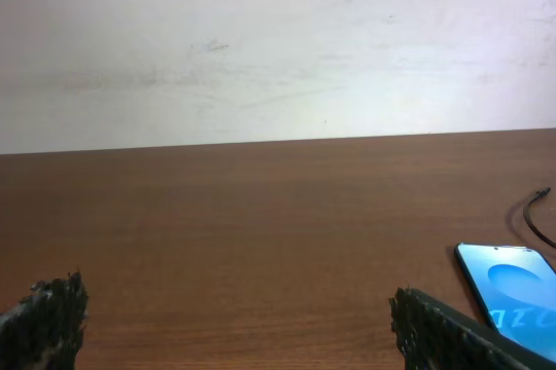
| the phone lateral displacement | Right 24.3 centimetres |
| the phone camera distance | 28.8 centimetres |
